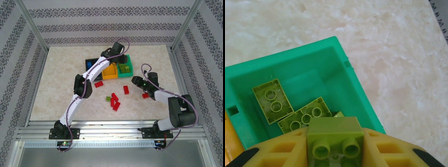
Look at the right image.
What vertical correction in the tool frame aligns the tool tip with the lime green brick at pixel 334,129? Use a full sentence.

From the hand camera's perspective, the lime green brick at pixel 334,129 is offset from the gripper centerline by 1.5 centimetres up.

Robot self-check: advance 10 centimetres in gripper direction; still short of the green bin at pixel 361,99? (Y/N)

N

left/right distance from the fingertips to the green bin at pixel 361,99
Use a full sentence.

Centering the tool tip on the green bin at pixel 361,99 calls for a sideways translation of 2.9 centimetres right.

